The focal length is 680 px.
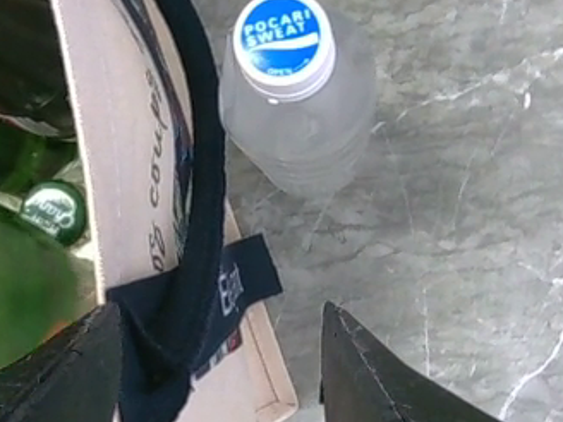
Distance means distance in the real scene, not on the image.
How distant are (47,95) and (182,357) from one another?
0.148 m

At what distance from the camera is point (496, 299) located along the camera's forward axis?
0.398m

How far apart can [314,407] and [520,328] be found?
0.422 feet

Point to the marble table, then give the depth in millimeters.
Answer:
(538, 90), 403 millimeters

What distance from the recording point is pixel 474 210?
402mm

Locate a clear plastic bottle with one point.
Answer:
[289, 90]

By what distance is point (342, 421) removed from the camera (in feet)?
0.378

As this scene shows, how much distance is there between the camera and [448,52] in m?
0.408

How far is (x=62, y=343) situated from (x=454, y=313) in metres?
0.319

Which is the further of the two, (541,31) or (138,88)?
(541,31)

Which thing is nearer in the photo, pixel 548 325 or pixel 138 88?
pixel 138 88

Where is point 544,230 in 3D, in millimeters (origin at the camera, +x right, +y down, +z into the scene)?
(152, 12, 398)

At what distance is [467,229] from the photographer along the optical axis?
402 millimetres

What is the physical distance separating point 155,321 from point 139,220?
1.14 inches

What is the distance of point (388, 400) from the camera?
0.091 meters

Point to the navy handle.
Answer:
(208,184)

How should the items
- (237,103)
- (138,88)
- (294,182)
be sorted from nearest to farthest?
(138,88), (237,103), (294,182)

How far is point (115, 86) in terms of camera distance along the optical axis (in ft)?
0.605

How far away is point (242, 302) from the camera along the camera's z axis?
1.179 feet

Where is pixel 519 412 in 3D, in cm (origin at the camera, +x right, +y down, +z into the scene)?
(13.7, 11.7, 39.3)
